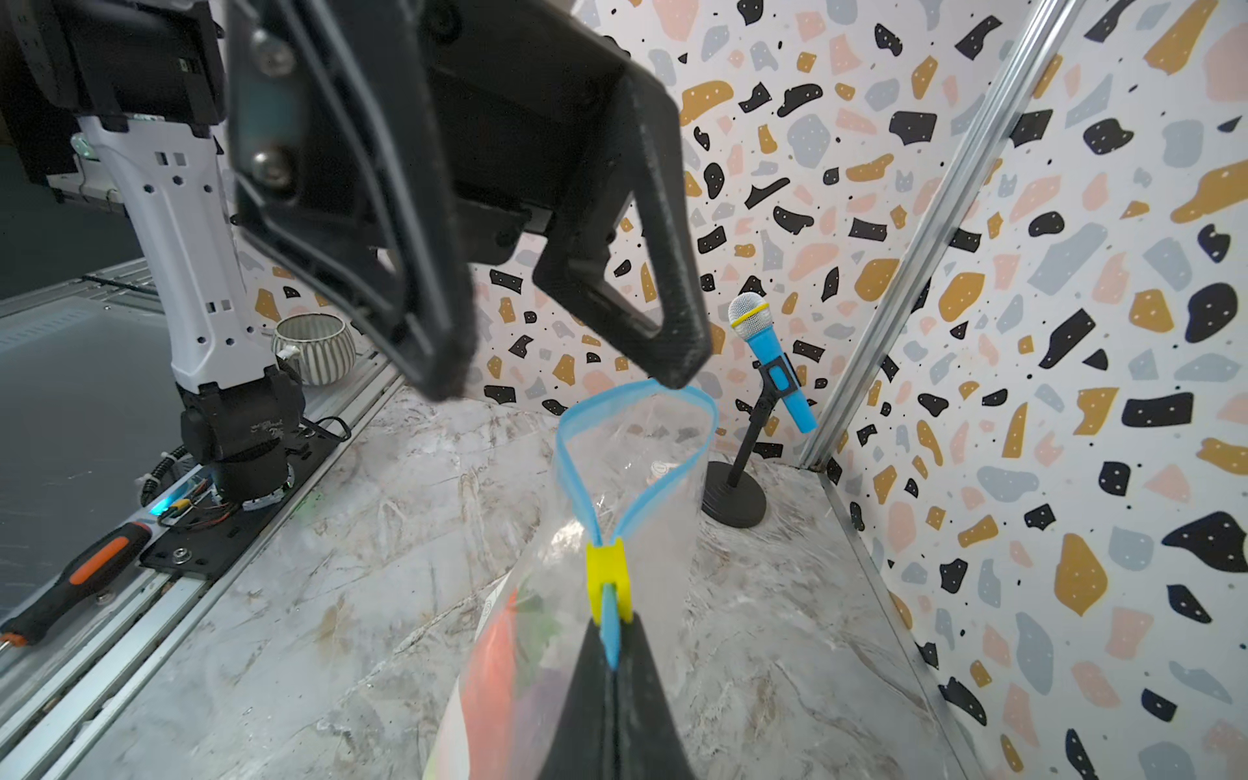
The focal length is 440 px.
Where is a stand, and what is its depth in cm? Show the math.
Position in the image: (734, 499)
Edge pixels: (727, 524), (769, 362)
Span in the image = sqrt((769 - 727)^2 + (524 - 362)^2) = 167 px
Actual span ≈ 21.6 cm
Depth = focal length * actual span / span in the image = 440 * 21.6 / 167 = 56.9 cm
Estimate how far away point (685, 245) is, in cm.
10.6
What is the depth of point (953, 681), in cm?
48.5
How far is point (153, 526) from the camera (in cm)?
42.2
